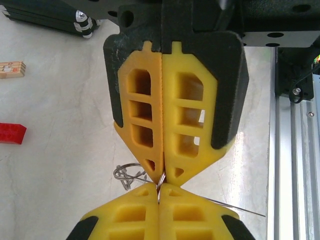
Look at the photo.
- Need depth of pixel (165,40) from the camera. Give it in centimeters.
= 6.5
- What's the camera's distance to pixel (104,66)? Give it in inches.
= 16.1
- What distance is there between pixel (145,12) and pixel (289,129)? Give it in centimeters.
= 39.1
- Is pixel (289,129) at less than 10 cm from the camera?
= no
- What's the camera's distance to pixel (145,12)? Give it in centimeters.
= 6.9
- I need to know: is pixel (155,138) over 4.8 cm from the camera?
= yes
